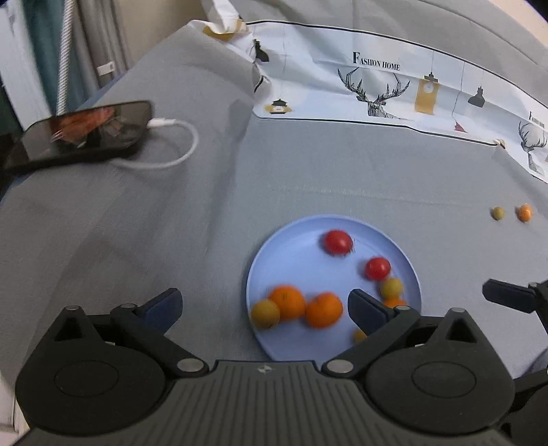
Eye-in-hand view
[request] Look at the brownish-yellow round fruit at 265,312. Is the white printed strip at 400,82 closer to the camera than that, or farther?
[reply] farther
[request] In the camera view, which way is the light blue plate at 291,257 from the white printed strip: left or right?
[reply] left
[request] Suppose the light blue plate at 291,257 doesn't move. Would the white printed strip have to travel farther from the camera or closer to the camera to reach it?
[reply] closer
[request] What 3D move in camera directions (left/right, up/down, forward/back) takes the brownish-yellow round fruit at 265,312 to the position of the orange fruit at 288,297? Report lengths in m. Positive means right and up and forward.
[reply] (0.022, 0.011, 0.011)
